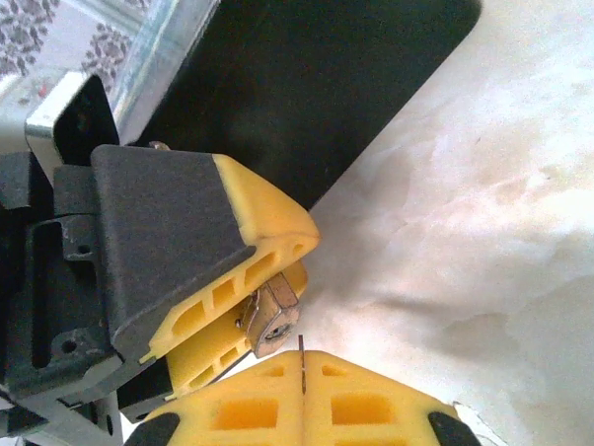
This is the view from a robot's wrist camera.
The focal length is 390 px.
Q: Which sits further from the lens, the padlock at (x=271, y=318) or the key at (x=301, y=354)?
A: The padlock.
